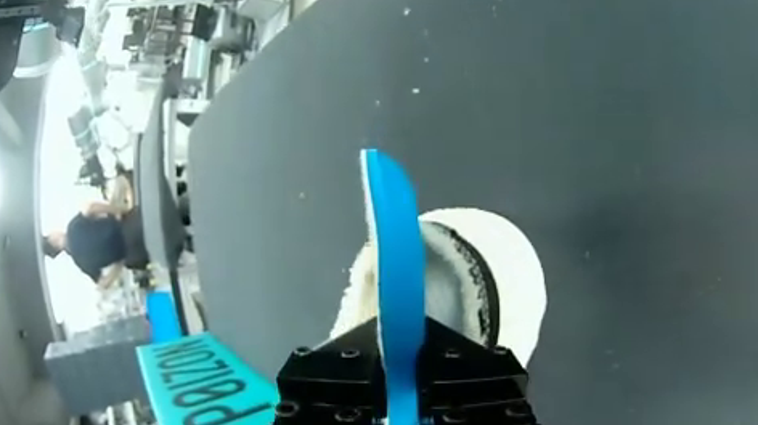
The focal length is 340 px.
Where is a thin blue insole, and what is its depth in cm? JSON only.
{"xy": [391, 271], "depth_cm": 8.7}
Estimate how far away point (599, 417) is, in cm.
11.5
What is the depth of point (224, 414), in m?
0.27
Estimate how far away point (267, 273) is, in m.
0.32
